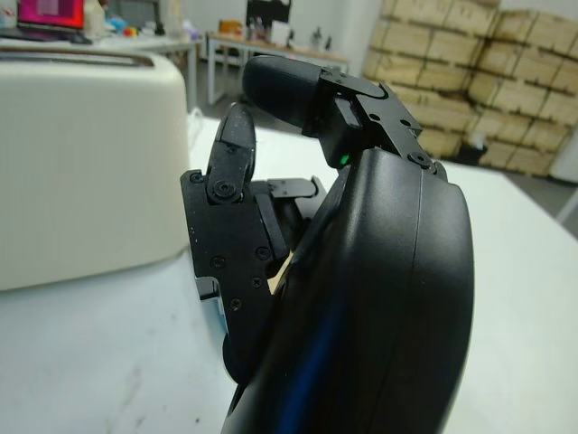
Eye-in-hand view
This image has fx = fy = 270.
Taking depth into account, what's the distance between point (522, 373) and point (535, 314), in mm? 103 mm
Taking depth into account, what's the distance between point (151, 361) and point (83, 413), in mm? 47 mm
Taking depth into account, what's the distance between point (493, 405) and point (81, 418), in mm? 305 mm
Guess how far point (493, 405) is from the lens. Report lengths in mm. 217 mm
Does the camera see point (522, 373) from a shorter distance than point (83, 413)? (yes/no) No
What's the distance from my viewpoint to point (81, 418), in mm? 166 mm
